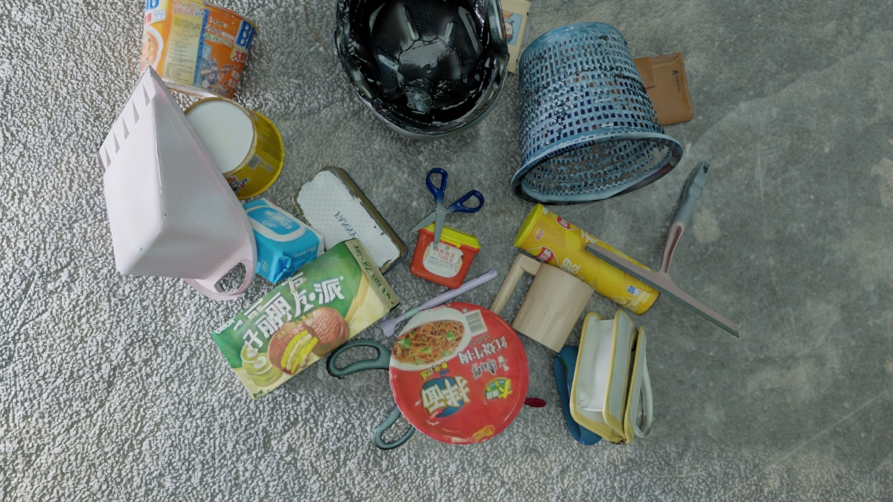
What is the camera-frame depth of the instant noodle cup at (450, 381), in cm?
89.2
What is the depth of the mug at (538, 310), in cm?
92.2
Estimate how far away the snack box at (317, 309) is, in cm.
87.3
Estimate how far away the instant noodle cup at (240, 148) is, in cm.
89.0
